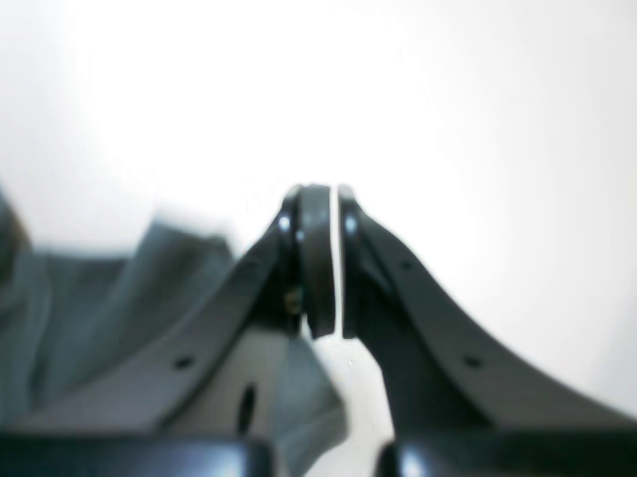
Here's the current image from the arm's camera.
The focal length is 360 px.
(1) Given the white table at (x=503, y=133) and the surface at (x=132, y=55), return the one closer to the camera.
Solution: The surface at (x=132, y=55)
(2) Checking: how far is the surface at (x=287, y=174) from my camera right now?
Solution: 19.1 centimetres
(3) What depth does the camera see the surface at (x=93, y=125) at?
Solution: 17.2 centimetres
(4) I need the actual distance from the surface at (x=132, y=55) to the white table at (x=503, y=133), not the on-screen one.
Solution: 21.6 centimetres
